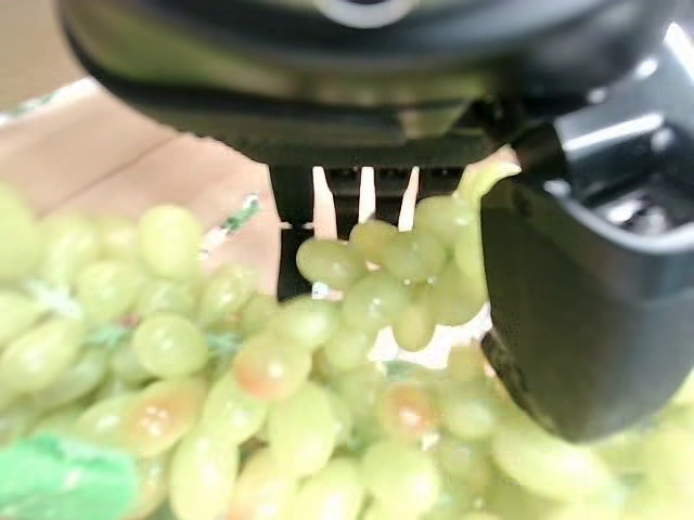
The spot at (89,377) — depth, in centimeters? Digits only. 9.2
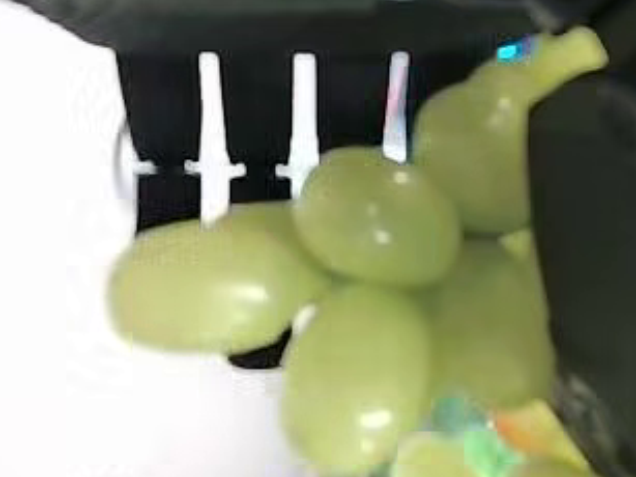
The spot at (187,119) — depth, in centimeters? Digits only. 11.4
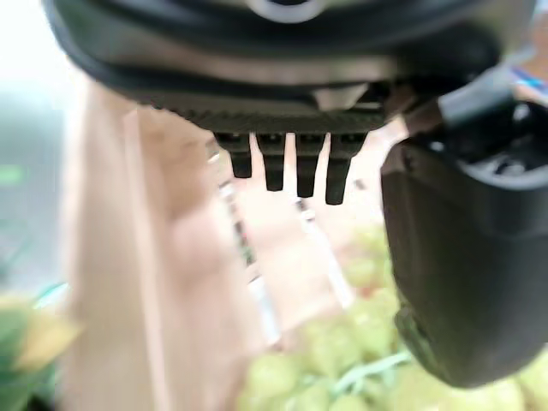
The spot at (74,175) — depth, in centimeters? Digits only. 17.5
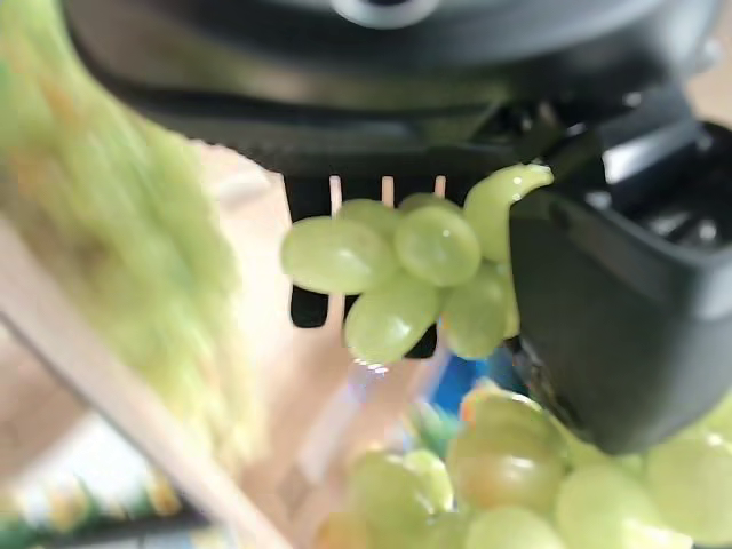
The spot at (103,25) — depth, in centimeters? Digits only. 4.5
